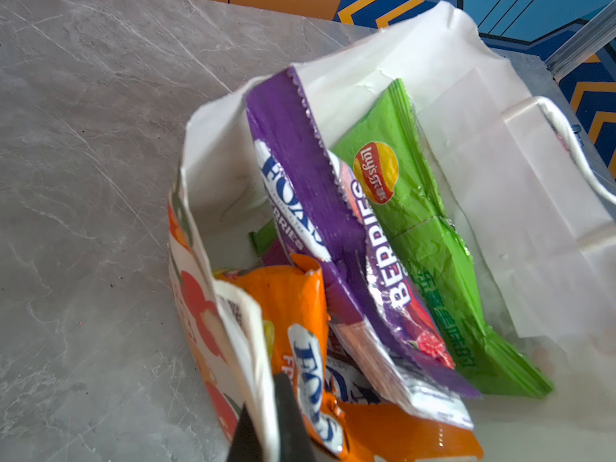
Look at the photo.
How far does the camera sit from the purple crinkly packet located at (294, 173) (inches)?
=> 4 inches.
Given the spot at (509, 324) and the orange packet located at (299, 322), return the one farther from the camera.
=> The spot at (509, 324).
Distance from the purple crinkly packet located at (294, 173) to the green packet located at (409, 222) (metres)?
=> 0.10 metres.
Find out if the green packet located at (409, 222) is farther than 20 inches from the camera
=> No.
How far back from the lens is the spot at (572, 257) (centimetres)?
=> 15 centimetres.
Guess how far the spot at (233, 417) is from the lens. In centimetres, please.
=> 10 centimetres.
